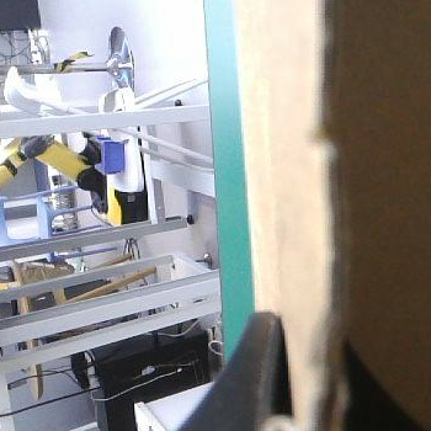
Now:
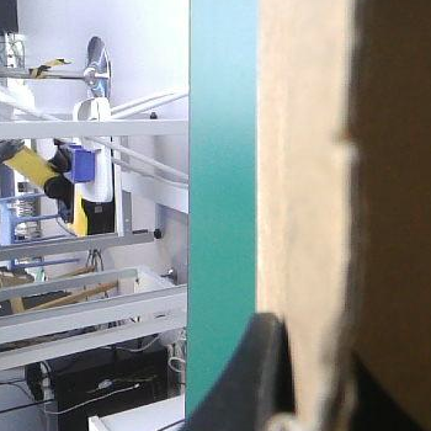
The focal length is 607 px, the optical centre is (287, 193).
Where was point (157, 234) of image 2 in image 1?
[189, 220]
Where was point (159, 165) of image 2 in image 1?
[187, 152]
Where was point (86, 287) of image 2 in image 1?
[125, 275]
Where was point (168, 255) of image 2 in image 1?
[201, 240]
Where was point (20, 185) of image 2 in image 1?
[54, 178]
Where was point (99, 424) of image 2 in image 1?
[145, 409]
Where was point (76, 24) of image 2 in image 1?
[97, 16]
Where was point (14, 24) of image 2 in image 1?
[36, 20]
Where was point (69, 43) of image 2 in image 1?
[91, 36]
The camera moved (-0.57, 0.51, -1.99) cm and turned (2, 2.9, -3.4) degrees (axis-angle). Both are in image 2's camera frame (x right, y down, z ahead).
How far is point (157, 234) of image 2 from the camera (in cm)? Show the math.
Match in image 1: (189, 220)
Lens distortion: small
Without the rotation = (189, 220) rotated by (-2, -2.9, 3.4) degrees = (155, 235)
Shift in x = 155 - 157 = -2 px, too small to triangulate
Depth ≈ 365.1 cm
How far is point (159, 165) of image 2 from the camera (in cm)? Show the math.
Match in image 1: (187, 152)
Lens distortion: small
Without the rotation = (187, 152) rotated by (-2, -2.9, 3.4) degrees = (157, 166)
Shift in x = 157 - 159 = -2 px, too small to triangulate
Depth ≈ 339.6 cm
